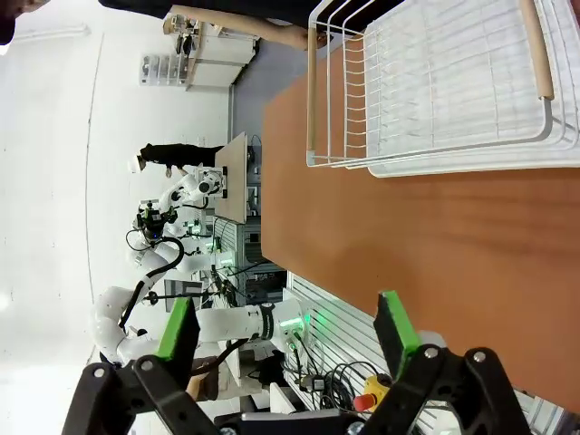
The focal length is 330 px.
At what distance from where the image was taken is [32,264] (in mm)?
3156

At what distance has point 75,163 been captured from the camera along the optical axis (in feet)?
11.057

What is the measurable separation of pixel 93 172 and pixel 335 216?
3764 millimetres

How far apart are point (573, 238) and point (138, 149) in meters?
4.237

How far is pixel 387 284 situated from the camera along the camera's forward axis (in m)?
0.579

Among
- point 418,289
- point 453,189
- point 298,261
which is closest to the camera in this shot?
point 453,189

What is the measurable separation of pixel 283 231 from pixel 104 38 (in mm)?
4187

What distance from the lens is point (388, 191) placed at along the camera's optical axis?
1.884 feet

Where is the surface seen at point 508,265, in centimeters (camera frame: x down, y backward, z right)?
(5.3, -34.7, 27.4)

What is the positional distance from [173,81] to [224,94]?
0.779 m

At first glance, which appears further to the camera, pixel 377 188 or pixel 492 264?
pixel 377 188

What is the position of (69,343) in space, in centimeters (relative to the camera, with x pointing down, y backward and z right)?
(156.1, -338.4, -287.8)

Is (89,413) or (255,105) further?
(255,105)

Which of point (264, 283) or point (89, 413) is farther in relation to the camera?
point (264, 283)

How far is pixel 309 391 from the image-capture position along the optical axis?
1.014 meters

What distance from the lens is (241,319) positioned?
1.034 meters

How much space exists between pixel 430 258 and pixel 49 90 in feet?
14.941

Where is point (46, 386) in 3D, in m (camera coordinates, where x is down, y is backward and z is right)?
(2.079, -2.979, -3.119)

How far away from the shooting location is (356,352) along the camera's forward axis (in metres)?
0.835

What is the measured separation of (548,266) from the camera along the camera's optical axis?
292 mm

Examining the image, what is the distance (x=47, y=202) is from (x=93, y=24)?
241.0cm

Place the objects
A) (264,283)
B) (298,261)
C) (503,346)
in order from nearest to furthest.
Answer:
(503,346) → (298,261) → (264,283)

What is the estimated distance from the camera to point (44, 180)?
319.9cm
